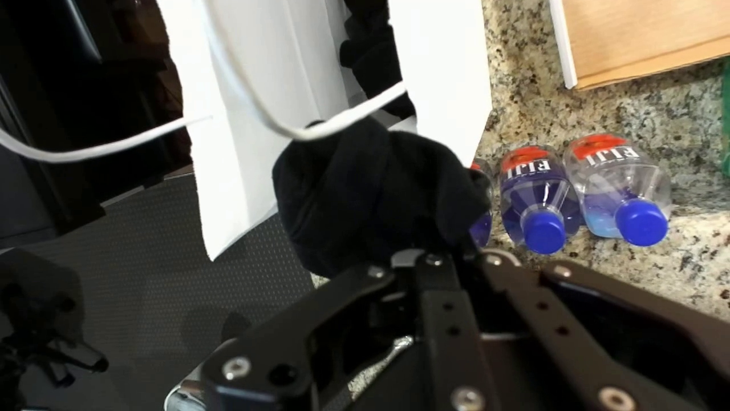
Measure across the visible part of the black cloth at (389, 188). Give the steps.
Physical span ≈ 6.7 cm
Edges: (281, 218), (464, 168)
Span in pixels = √((464 - 281)² + (218 - 168)²) = 190 px
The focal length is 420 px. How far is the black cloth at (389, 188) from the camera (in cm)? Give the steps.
Distance = focal length × physical span / span in pixels = 420 × 6.7 / 190 = 14.8 cm
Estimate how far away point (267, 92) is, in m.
0.283
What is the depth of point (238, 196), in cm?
22.5
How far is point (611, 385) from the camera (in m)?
0.073
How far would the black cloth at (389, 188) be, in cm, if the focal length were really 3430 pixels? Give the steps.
Distance = focal length × physical span / span in pixels = 3430 × 6.7 / 190 = 121.0 cm
